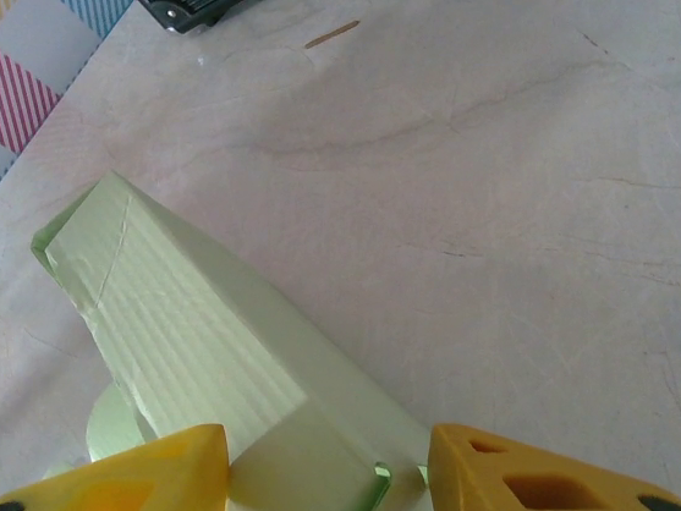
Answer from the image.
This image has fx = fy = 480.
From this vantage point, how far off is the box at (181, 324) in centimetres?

12.0

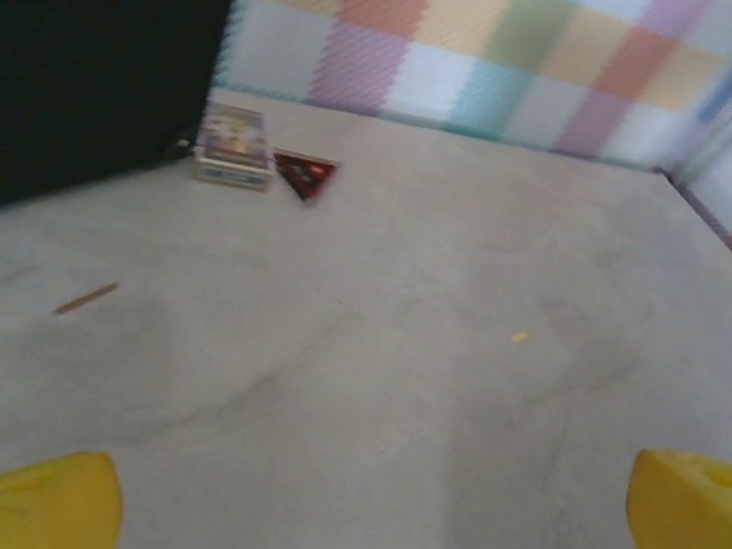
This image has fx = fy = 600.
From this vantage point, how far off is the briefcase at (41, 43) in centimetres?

29.2

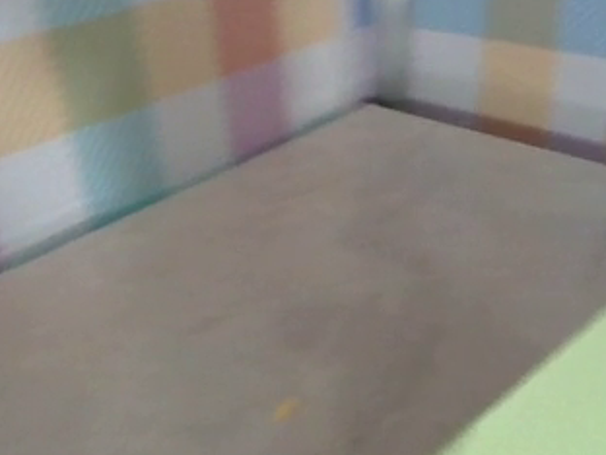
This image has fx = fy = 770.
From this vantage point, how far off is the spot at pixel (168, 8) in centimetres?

70.1

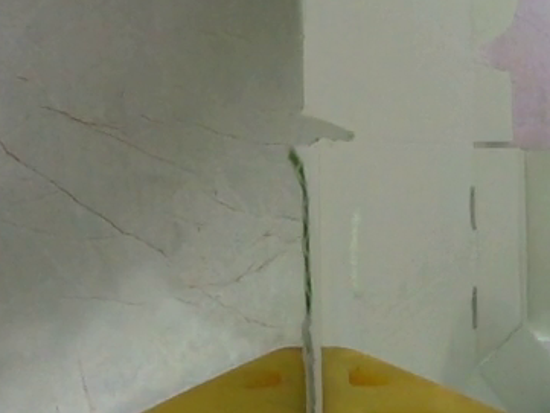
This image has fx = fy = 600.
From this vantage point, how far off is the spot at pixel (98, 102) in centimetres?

17.4

